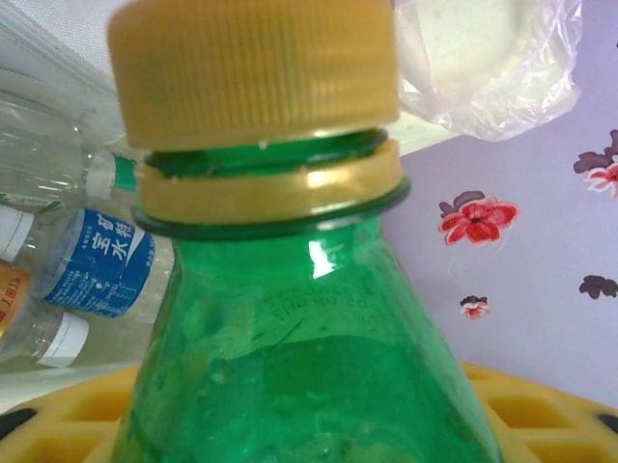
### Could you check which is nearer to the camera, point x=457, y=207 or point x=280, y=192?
Point x=280, y=192.

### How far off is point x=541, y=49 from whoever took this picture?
9 in.

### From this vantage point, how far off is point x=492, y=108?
11 in.

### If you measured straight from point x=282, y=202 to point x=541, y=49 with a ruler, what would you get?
10 in.

